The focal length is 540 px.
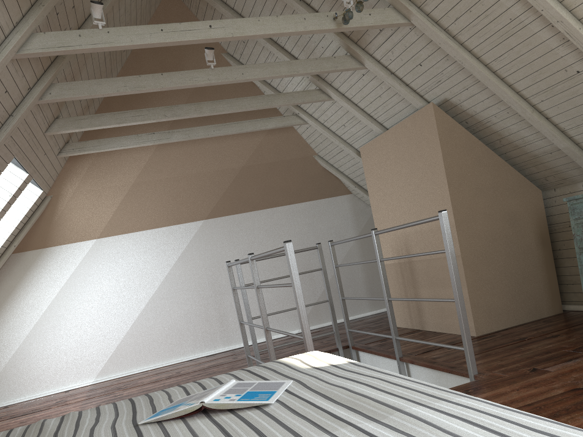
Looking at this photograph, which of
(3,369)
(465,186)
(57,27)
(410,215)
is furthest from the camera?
(3,369)

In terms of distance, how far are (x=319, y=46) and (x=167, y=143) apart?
5.46ft

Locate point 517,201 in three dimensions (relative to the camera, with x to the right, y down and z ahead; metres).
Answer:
(1.52, -0.11, 3.67)

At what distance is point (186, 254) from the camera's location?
17.0 ft

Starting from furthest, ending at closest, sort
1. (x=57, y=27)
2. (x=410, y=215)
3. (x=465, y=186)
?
1. (x=410, y=215)
2. (x=465, y=186)
3. (x=57, y=27)

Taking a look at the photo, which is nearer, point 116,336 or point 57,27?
point 57,27

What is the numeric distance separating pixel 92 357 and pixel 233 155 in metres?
2.26

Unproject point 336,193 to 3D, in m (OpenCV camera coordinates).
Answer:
(0.47, -0.25, 5.69)

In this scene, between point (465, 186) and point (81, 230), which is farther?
point (81, 230)

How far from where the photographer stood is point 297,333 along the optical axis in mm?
5336

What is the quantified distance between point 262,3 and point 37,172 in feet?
6.50

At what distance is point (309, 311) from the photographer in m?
5.46

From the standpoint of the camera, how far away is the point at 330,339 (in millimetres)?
4526

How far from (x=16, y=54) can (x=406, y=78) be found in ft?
7.40

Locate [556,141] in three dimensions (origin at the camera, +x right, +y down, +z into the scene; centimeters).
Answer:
(157, -45, 327)

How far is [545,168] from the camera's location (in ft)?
11.9

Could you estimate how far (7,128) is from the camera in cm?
295

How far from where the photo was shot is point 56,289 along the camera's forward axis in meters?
4.82

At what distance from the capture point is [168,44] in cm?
275

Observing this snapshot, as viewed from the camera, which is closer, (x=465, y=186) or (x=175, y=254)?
(x=465, y=186)

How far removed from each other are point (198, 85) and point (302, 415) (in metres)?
2.79

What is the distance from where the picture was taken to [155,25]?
2709mm

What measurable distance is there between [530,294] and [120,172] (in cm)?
343
